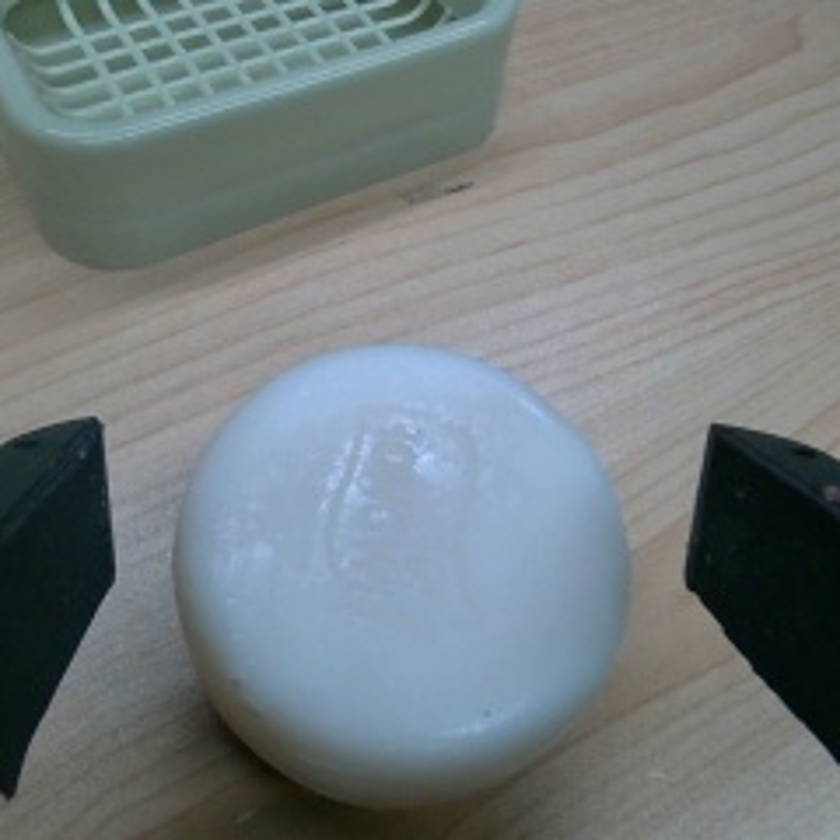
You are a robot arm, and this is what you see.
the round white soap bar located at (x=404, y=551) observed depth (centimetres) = 10.1
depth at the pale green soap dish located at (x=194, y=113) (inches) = 5.9
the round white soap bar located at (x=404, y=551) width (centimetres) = 6.1
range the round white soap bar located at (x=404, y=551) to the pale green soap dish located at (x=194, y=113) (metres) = 0.099
